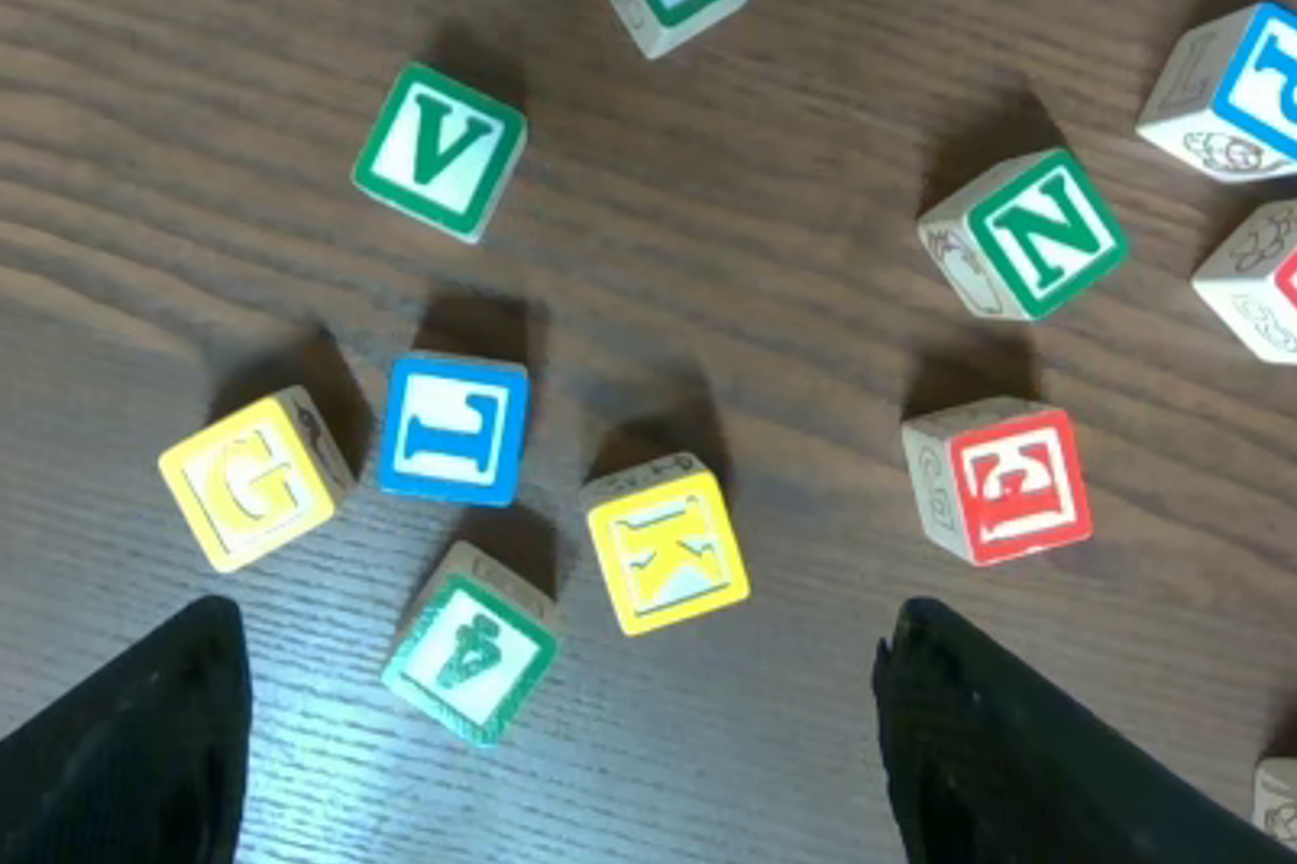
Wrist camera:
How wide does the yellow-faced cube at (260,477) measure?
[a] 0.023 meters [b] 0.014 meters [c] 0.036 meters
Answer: [c] 0.036 meters
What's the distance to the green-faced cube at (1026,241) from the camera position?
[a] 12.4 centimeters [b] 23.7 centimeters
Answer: [b] 23.7 centimeters
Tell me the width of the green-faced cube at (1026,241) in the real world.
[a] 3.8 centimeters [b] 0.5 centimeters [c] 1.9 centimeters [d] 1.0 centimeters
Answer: [a] 3.8 centimeters
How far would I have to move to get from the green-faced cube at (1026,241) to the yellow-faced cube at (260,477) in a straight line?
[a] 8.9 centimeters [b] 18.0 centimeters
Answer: [b] 18.0 centimeters
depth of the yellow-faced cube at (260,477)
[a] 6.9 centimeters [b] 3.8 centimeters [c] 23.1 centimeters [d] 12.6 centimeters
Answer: [c] 23.1 centimeters
